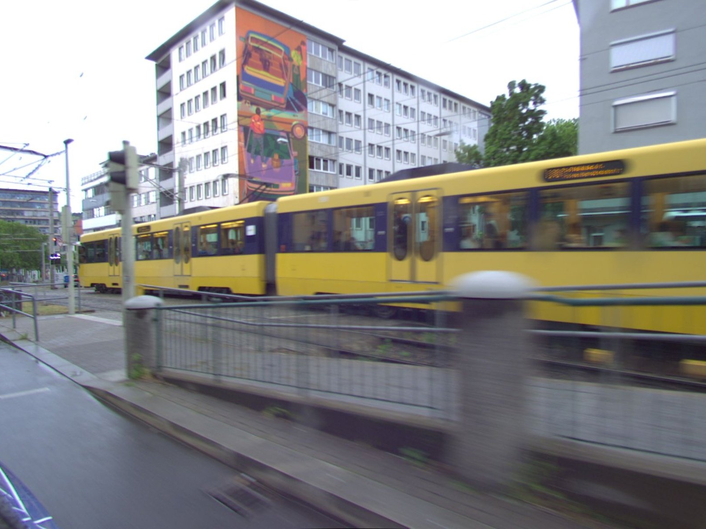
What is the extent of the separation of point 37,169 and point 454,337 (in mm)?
22334

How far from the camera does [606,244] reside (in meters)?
7.59

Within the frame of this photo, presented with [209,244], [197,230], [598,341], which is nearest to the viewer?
[598,341]

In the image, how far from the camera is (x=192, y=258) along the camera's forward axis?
61.5 ft

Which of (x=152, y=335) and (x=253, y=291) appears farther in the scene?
(x=253, y=291)

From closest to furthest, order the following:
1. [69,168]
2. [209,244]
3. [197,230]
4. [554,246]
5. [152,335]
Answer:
[554,246] → [152,335] → [69,168] → [197,230] → [209,244]

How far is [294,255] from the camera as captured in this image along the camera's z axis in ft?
42.6

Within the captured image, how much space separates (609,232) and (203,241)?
1382 cm

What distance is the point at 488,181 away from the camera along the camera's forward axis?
9.00 m

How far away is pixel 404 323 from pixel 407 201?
324 centimetres

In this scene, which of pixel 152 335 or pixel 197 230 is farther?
pixel 197 230

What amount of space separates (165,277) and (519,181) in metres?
15.2

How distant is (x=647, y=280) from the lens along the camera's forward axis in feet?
23.5

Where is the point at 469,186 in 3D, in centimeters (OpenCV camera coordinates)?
(246, -160, 925)

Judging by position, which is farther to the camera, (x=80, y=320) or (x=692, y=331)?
(x=80, y=320)

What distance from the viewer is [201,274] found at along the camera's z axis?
1663cm

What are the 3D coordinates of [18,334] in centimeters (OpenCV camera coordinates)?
(-786, 160, 1041)

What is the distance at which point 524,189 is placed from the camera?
8.49 meters

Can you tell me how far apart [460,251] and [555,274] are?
6.60ft

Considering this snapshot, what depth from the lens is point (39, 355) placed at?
26.1ft

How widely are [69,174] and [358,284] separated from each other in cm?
956

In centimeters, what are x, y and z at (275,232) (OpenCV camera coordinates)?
(-248, -97, 1403)

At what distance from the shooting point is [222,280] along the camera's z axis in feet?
51.5
